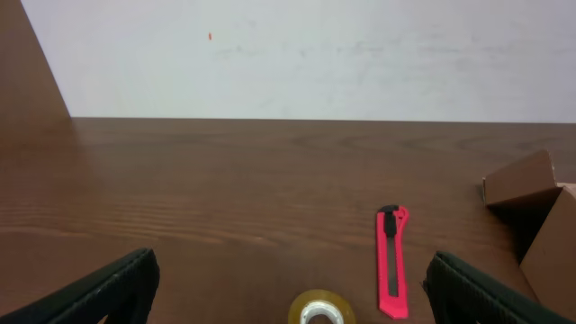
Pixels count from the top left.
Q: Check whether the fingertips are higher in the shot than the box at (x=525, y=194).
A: no
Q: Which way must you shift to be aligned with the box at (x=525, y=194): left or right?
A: right
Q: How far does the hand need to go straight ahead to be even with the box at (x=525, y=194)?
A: 6.7 in
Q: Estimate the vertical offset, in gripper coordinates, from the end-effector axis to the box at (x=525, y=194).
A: 3.2 in down
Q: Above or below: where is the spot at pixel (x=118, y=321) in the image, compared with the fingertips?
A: below
